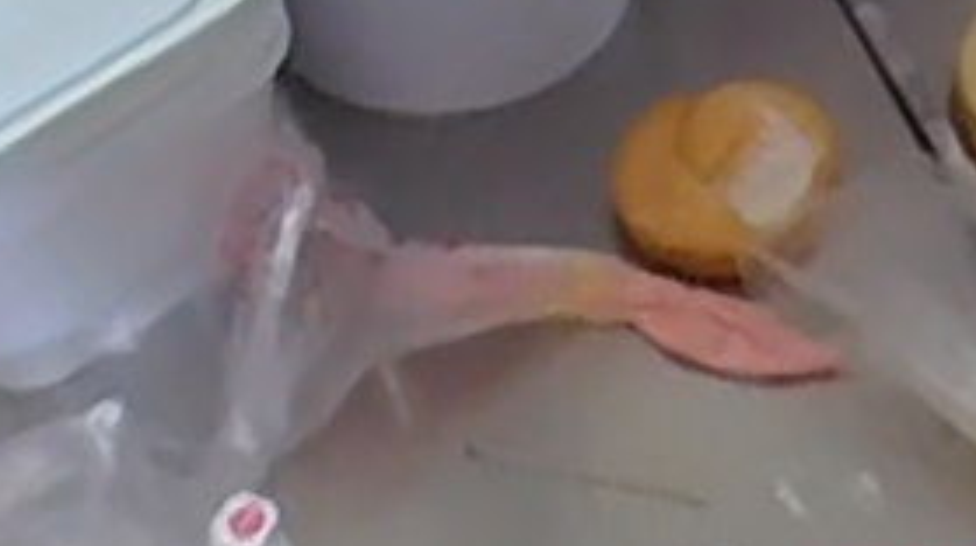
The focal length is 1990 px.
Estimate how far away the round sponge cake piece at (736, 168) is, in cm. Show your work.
Edge pixels: (608, 177), (837, 177)
Actual size ≈ 9.4 cm
Apparent size = 837 − 608 = 229 px
Depth = focal length × actual size ÷ apparent size = 1990 × 9.4 ÷ 229 = 81.7 cm
